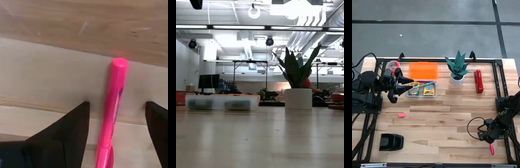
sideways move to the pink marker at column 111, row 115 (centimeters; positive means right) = -0.6
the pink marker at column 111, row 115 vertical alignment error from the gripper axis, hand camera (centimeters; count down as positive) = +0.3
